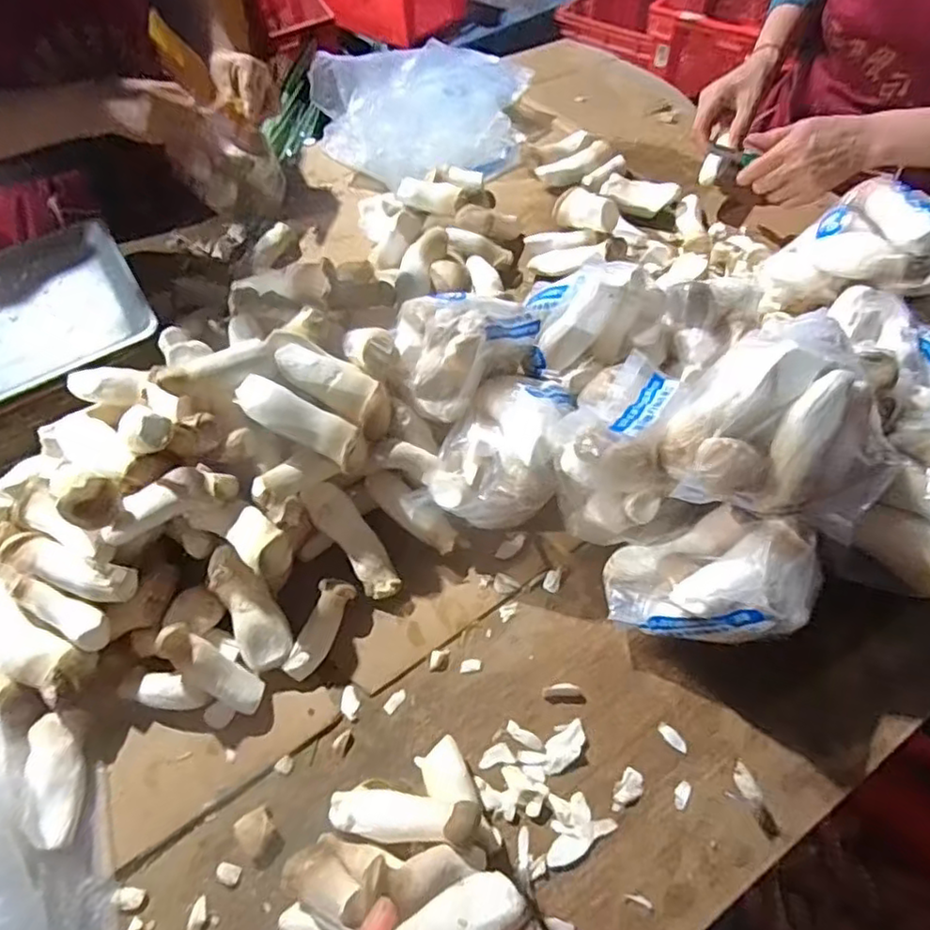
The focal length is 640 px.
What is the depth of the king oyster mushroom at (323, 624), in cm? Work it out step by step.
Opposite edges: (343, 581), (295, 681)
Actual size ≈ 9.5 cm
Size in pixels = √((343 - 295)² + (681 - 581)²) = 111 px
Depth = focal length × actual size / size in pixels = 640 × 9.5 / 111 = 54.8 cm
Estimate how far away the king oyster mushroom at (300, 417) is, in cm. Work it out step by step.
Opposite edges: (236, 388), (366, 458)
Actual size ≈ 12.4 cm
Size in pixels = √((366 - 236)² + (458 - 388)²) = 148 px
Depth = focal length × actual size / size in pixels = 640 × 12.4 / 148 = 53.6 cm
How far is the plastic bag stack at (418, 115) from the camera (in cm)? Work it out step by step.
Opposite edges: (310, 97), (529, 79)
Actual size ≈ 31.5 cm
Size in pixels = √((529 - 310)² + (97 - 79)²) = 220 px
Depth = focal length × actual size / size in pixels = 640 × 31.5 / 220 = 91.6 cm
